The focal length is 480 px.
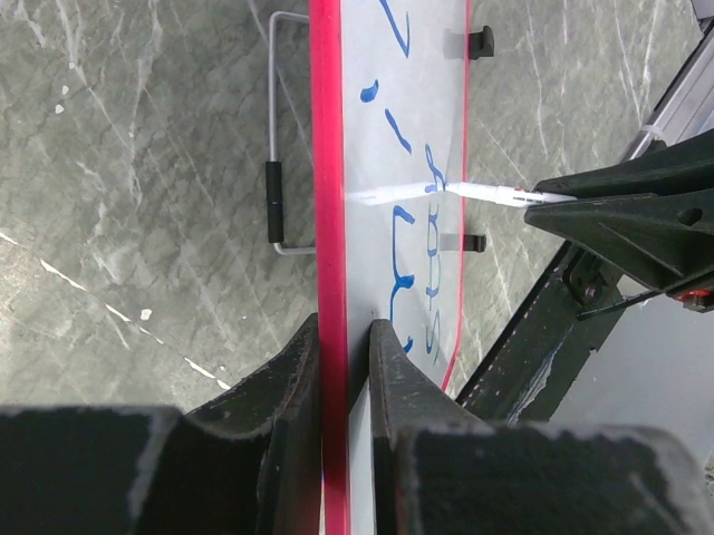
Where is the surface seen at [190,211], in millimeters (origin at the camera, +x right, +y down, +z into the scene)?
(-102, -34, 297)

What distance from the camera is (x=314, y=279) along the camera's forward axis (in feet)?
1.132

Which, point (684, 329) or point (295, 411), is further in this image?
point (684, 329)

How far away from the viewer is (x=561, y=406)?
0.503 meters

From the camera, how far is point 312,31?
106mm

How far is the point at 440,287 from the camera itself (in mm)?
282

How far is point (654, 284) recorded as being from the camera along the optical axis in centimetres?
24.3

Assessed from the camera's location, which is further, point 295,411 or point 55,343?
point 55,343

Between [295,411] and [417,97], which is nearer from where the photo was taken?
[295,411]

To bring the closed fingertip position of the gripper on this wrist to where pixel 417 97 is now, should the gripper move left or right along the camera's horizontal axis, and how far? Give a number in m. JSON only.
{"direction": "right", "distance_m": 0.027}

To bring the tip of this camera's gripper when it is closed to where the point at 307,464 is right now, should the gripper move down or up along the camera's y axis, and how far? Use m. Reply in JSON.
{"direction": "down", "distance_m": 0.018}

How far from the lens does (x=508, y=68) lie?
401 millimetres

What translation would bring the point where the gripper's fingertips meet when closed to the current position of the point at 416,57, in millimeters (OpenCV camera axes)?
(25, -103, 44)

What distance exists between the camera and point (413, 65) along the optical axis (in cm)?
18.8

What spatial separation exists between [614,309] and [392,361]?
0.490 m

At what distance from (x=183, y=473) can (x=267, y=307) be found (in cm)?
29.5

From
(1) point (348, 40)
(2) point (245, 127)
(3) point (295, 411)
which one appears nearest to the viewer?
(3) point (295, 411)

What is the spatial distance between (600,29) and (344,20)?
0.448 meters

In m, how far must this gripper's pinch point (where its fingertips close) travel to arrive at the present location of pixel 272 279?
0.189

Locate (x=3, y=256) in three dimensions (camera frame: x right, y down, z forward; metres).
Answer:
(-0.185, -0.006, 0.256)

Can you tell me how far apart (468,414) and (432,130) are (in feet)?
0.599

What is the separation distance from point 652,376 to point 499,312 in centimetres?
29.3

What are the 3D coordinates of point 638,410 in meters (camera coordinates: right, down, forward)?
(0.351, 0.178, 0.582)

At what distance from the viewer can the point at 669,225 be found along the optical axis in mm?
201

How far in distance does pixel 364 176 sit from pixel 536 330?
0.385 meters

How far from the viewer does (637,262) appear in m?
0.243

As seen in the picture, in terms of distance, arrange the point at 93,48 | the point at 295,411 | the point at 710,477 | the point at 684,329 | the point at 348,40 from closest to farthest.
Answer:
1. the point at 295,411
2. the point at 348,40
3. the point at 93,48
4. the point at 684,329
5. the point at 710,477
